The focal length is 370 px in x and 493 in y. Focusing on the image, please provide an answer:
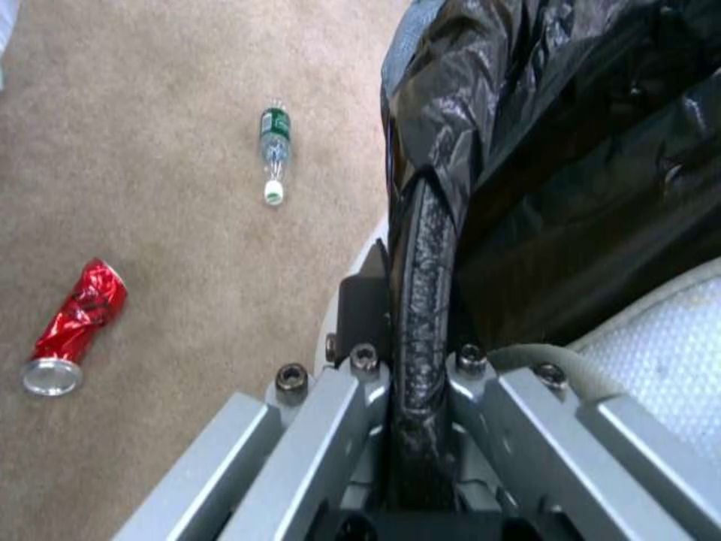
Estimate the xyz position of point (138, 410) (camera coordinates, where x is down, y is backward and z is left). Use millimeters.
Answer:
(132, -451, 270)

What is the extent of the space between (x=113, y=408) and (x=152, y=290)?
0.130 meters

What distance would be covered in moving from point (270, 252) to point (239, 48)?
1.392 feet

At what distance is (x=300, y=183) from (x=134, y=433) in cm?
43.7

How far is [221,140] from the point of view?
694mm

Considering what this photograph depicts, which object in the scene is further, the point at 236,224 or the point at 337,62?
the point at 337,62

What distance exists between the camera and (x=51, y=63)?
1.972 ft

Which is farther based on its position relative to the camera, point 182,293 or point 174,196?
point 174,196

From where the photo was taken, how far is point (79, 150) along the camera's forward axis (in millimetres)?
559

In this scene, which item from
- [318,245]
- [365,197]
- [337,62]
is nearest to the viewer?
[318,245]

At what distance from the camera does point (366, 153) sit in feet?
2.910

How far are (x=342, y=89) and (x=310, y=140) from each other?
0.211 metres

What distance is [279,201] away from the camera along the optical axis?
26.91 inches

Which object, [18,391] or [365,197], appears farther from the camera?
[365,197]

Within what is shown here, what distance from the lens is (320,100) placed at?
0.892 m

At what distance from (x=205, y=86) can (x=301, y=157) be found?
216 mm

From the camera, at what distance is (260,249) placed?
629 millimetres

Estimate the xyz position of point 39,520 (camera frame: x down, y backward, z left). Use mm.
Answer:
(194, -373, 324)

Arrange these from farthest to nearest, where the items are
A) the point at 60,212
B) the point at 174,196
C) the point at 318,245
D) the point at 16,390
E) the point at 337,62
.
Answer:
the point at 337,62, the point at 318,245, the point at 174,196, the point at 60,212, the point at 16,390

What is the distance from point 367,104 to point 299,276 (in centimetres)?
49.4

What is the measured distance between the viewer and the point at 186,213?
595mm

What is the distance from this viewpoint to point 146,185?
0.584m

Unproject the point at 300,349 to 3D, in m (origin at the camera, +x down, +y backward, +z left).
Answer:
(0.097, -0.582, 0.090)
